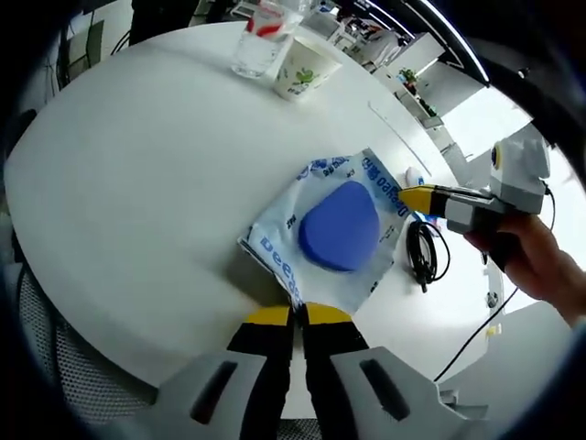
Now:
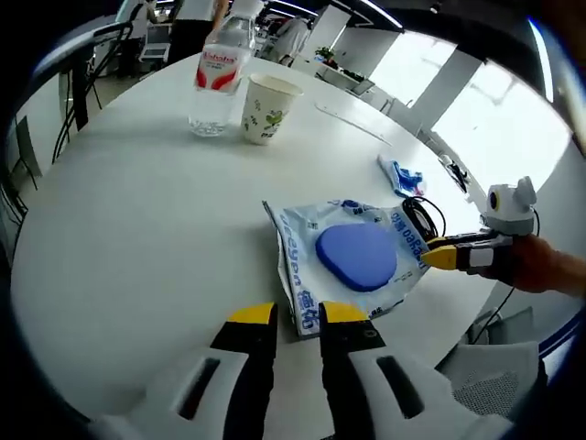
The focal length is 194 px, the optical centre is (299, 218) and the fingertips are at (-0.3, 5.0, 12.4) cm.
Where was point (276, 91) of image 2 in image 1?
[311, 51]
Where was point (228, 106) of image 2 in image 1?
[269, 57]
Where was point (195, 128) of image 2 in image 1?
[235, 67]
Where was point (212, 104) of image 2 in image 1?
[254, 49]
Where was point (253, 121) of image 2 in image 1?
[284, 74]
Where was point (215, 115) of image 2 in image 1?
[255, 59]
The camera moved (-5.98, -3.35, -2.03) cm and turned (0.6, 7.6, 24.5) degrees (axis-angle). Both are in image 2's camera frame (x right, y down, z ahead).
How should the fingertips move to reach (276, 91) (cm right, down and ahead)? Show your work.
In image 1: (311, 51)
Lens distortion: too large to triangulate
Depth ≈ 17.1 cm
Right of the camera ≈ -2.4 cm
Down from the camera ≈ -13.4 cm
From the fingertips = (right, down, depth) - fingertips = (-2.4, -13.4, 17.1) - (-0.3, 5.0, 12.4) = (-2.1, -18.4, 4.7) cm
Between the fingers? no
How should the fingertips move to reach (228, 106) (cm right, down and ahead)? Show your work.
In image 1: (269, 57)
Lens distortion: too large to triangulate
Depth ≈ 18.5 cm
Right of the camera ≈ -8.1 cm
Down from the camera ≈ -12.9 cm
From the fingertips = (right, down, depth) - fingertips = (-8.1, -12.9, 18.5) - (-0.3, 5.0, 12.4) = (-7.8, -17.9, 6.1) cm
Between the fingers? no
